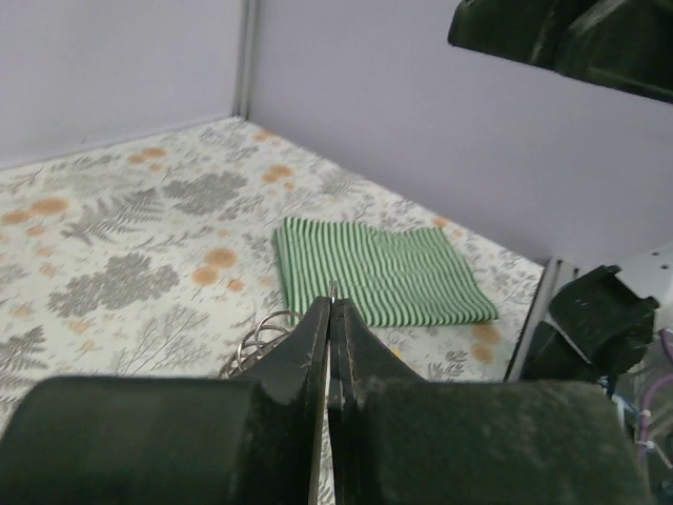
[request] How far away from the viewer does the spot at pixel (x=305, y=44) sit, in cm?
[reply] 81.0 centimetres.
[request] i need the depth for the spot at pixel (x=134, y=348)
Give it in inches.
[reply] 15.6 inches.
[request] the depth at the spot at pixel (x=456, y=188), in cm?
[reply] 77.2 centimetres.
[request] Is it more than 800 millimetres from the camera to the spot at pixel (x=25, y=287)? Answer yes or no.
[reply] No.
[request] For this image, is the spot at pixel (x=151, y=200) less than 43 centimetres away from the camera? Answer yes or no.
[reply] No.
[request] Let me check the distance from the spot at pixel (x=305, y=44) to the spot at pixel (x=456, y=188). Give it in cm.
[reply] 41.4 centimetres.
